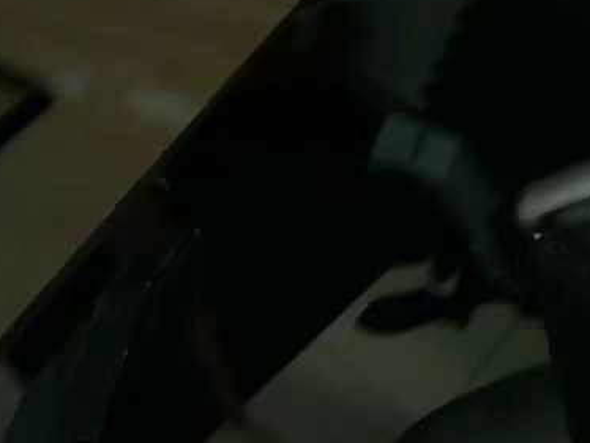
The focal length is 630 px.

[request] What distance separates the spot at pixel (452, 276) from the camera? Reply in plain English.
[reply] In camera coordinates, the spot at pixel (452, 276) has a depth of 0.380 meters.
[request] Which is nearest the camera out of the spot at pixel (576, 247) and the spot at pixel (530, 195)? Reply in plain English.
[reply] Comparing the spot at pixel (576, 247) and the spot at pixel (530, 195), the smaller distance from the camera belongs to the spot at pixel (576, 247).
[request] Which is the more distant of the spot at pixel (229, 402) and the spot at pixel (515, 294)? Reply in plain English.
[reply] Between the spot at pixel (229, 402) and the spot at pixel (515, 294), the one lying at greater depth is the spot at pixel (229, 402).
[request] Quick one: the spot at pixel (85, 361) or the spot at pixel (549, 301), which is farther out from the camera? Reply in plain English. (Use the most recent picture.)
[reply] Comparing the spot at pixel (85, 361) and the spot at pixel (549, 301), the more distant object is the spot at pixel (549, 301).
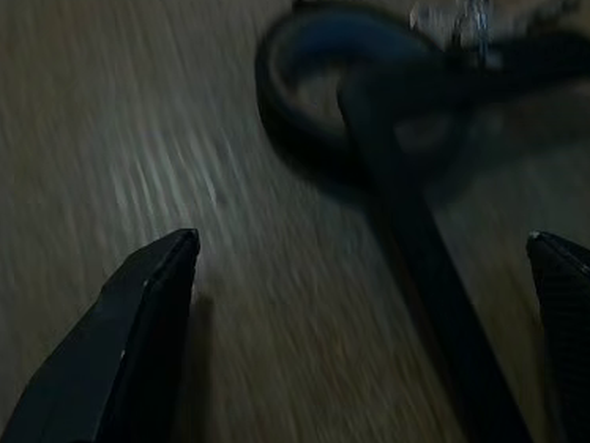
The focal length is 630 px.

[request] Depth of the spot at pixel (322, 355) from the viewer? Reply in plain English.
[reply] In this image, the depth of the spot at pixel (322, 355) is roughly 0.116 meters.
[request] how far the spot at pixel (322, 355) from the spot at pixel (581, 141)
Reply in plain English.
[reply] The actual distance between the spot at pixel (322, 355) and the spot at pixel (581, 141) is close to 0.081 meters.
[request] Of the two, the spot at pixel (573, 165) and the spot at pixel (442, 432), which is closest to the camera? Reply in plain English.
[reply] Weighing the spot at pixel (573, 165) against the spot at pixel (442, 432) for camera distance, the nearer is the spot at pixel (442, 432).
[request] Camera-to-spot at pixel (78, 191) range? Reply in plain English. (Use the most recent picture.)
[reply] The camera sees the spot at pixel (78, 191) at a depth of 0.127 meters.
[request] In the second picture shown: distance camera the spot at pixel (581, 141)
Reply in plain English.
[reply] The spot at pixel (581, 141) has a depth from the camera of 0.145 meters.
